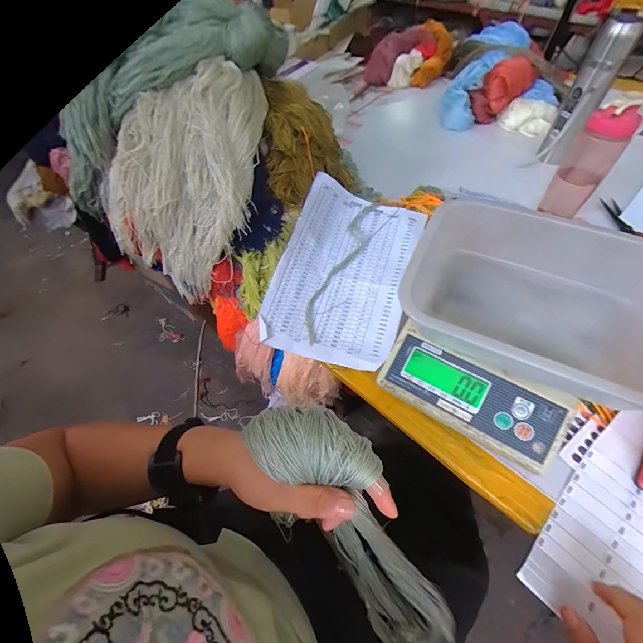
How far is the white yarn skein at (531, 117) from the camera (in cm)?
77.2
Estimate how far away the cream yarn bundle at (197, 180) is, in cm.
46.9
